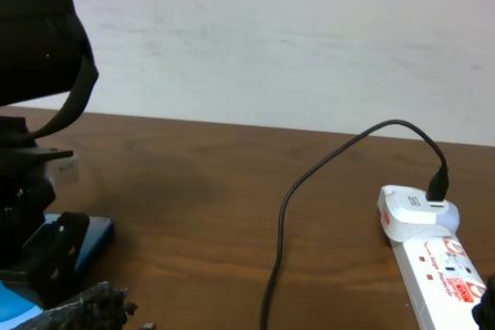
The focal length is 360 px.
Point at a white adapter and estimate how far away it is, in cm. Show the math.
Location: (421, 222)
Edges: (404, 280), (468, 257)
Size in the image = √((468 - 404)² + (280 - 257)²) = 68 px
Physical size ≈ 6.2 cm
Depth = focal length · physical size / size in the image = 360 · 6.2 / 68 = 32.8 cm
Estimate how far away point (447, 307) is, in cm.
27.8
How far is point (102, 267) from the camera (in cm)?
31.7
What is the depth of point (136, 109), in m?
0.594
